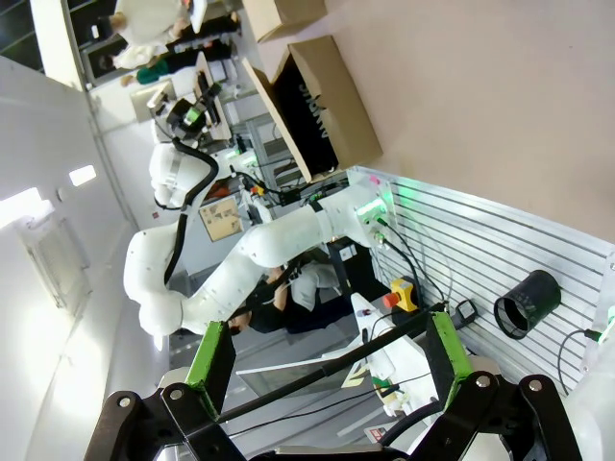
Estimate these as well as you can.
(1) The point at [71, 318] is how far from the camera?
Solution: 7.7 feet
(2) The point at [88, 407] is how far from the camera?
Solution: 6.6 feet
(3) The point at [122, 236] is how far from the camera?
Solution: 15.1 feet
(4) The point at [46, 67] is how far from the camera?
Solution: 13.3 feet
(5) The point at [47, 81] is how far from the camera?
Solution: 10.6 feet
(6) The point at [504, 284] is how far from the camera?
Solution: 2.0 feet
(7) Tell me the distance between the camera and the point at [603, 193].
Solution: 0.8 feet
